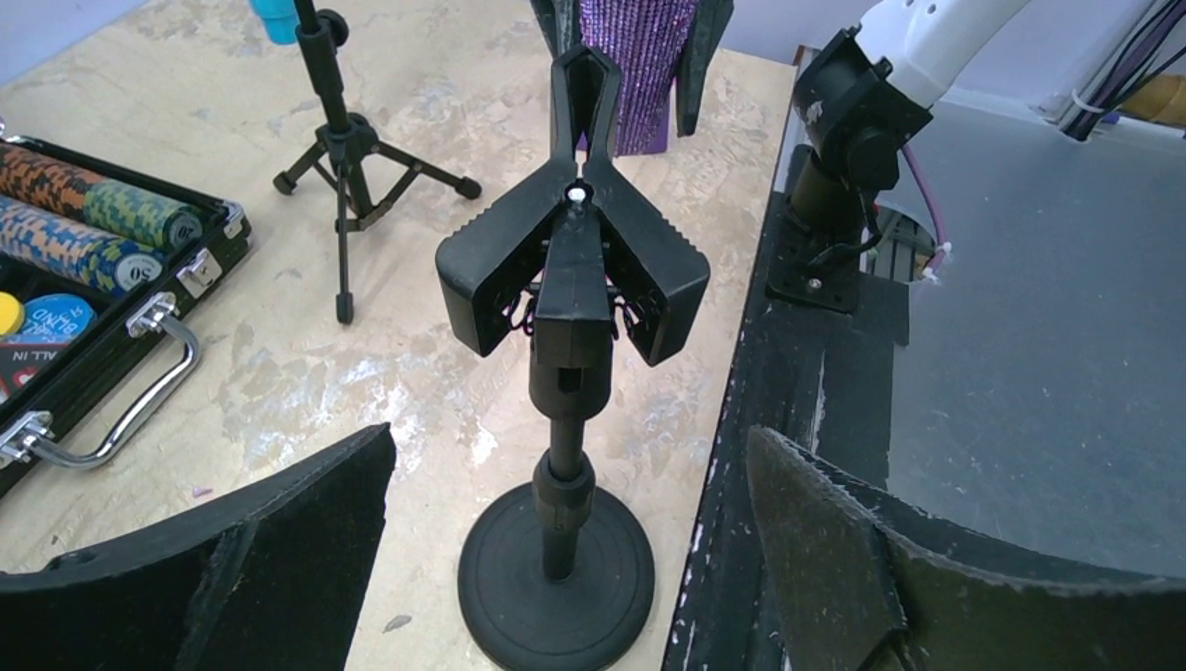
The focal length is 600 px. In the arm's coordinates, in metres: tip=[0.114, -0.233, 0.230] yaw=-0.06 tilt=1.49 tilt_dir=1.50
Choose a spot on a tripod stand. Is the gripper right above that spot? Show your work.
Tripod stand: pixel (557, 562)
Where the gripper would land: (569, 439)
Offset right in the picture ≈ -0.003 m
Offset up in the picture ≈ 0.024 m (measured parallel to the ground, though from here the point appears below the landing spot)
Picture right, in the arm's axes = (cos(yaw), sin(yaw)) = (cos(-0.06), sin(-0.06)) = (0.998, -0.060)
Picture up, in the arm's axes = (-sin(yaw), cos(yaw)) = (0.060, 0.998)
Move = offset right × picture right + offset up × picture up = -0.003 × (0.998, -0.060) + 0.024 × (0.060, 0.998) = (-0.002, 0.024) m
Target = tip + move = (0.114, -0.233) + (-0.002, 0.024) = (0.112, -0.209) m
Length of the move = √((-0.002)² + 0.024²) = 0.024 m
Lined up (within 0.02 m)? 0.024 ≥ 0.02, so no
